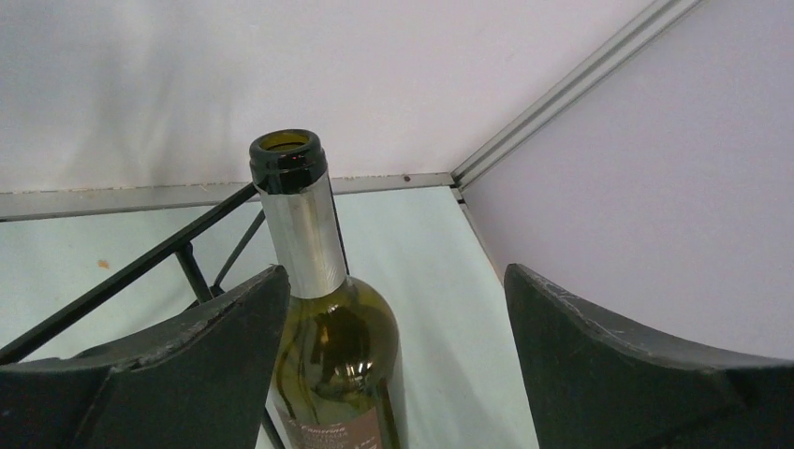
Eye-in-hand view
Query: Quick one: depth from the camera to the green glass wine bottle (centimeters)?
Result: Close to 19.1 cm.
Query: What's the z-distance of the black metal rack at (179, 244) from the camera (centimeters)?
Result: I'd say 13.6 cm.
